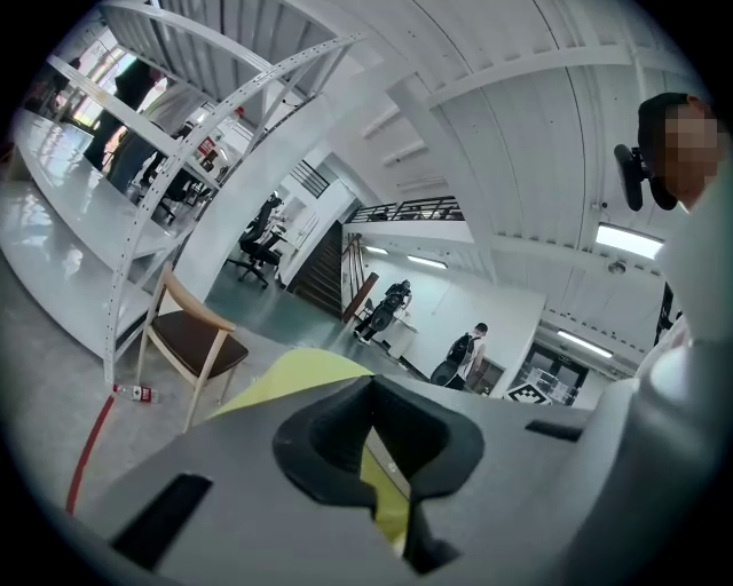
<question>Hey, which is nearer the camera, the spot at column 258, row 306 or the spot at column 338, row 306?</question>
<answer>the spot at column 258, row 306</answer>
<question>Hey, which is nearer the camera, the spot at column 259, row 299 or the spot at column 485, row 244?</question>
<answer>the spot at column 259, row 299</answer>
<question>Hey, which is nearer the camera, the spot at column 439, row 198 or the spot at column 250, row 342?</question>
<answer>the spot at column 250, row 342</answer>
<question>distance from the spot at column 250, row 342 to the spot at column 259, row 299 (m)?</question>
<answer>0.85 m</answer>
